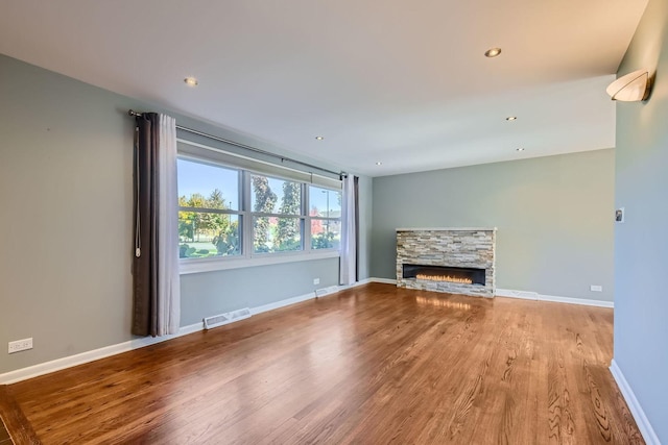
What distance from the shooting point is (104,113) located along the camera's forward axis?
2957mm

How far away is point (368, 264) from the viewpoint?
7.41 metres

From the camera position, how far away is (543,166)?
5.46 m

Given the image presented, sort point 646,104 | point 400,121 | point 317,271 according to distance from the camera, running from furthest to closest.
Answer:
point 317,271 > point 400,121 > point 646,104

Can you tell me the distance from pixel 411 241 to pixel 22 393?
5.91 meters

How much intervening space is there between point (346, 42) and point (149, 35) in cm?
135

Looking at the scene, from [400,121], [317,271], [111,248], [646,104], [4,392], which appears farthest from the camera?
[317,271]

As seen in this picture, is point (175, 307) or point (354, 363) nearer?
point (354, 363)

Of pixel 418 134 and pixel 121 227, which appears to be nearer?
pixel 121 227

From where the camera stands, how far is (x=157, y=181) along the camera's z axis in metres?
3.21

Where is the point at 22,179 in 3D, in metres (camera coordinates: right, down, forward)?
(-2.55, -0.35, 2.48)

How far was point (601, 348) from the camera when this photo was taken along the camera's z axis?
318cm

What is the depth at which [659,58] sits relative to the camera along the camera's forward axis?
1.69 metres

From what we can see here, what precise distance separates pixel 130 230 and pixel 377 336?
115 inches

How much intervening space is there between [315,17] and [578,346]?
4.01m

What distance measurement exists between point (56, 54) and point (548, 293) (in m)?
7.17

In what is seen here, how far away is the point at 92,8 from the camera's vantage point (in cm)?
183

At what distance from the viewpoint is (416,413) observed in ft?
6.72

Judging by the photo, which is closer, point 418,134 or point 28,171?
point 28,171

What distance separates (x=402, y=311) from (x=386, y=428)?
9.41ft

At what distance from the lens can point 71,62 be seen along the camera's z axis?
2.45 m

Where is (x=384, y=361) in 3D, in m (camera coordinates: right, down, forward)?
(0.48, 1.31, 2.87)

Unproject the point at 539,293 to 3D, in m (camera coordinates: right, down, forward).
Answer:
(3.70, 1.28, 5.48)
